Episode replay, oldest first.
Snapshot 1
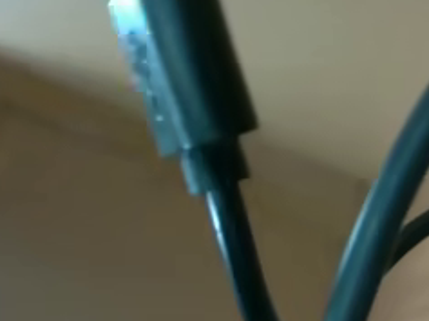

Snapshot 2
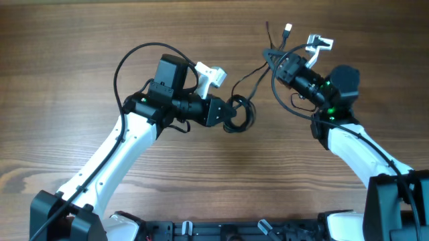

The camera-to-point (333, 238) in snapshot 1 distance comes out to 996 millimeters.
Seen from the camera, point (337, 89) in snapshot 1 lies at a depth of 764 millimeters.
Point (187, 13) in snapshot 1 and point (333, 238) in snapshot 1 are 952 millimeters apart.
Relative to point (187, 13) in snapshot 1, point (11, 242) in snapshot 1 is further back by 871 millimeters.
